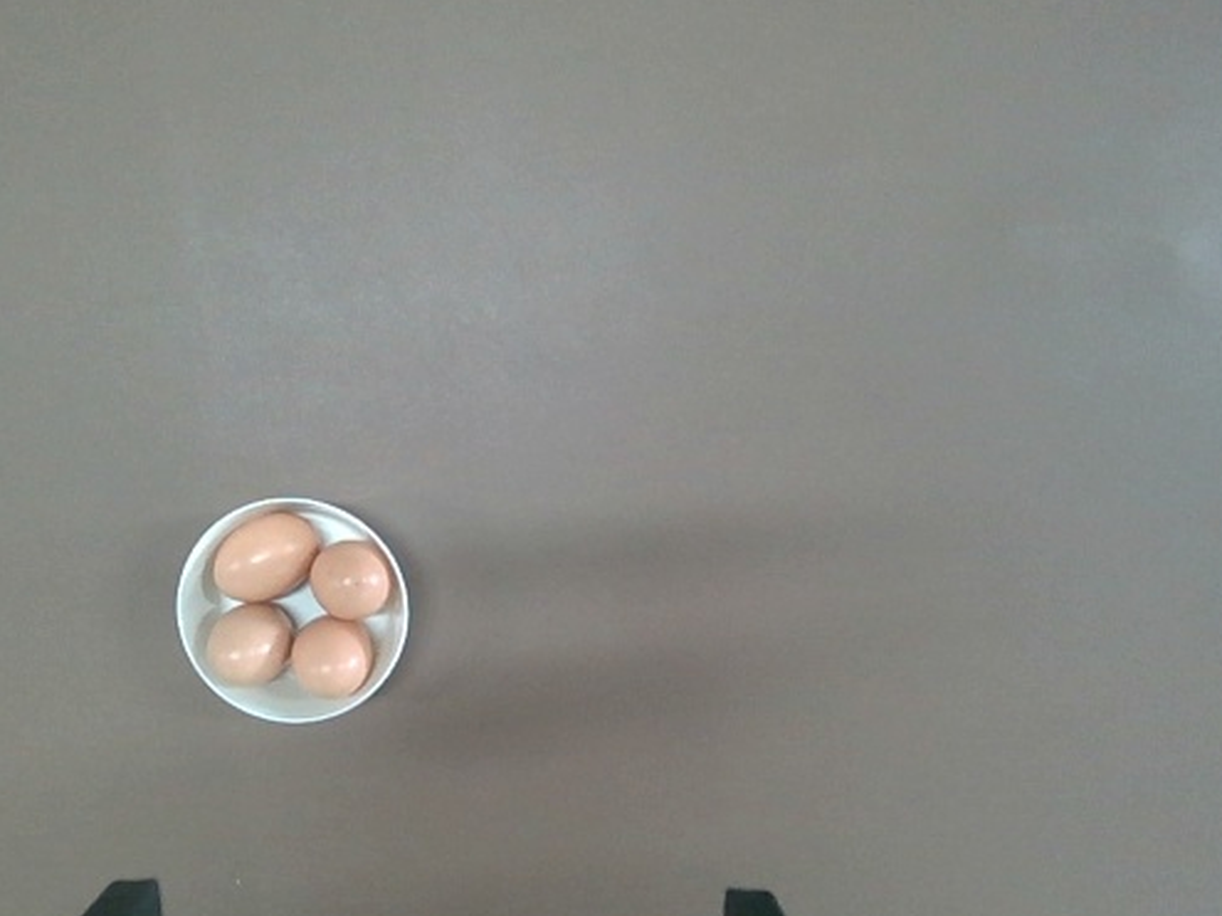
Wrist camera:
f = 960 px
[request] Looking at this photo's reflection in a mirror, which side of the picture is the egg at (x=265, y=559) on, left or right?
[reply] right
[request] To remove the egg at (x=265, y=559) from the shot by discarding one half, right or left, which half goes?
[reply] left
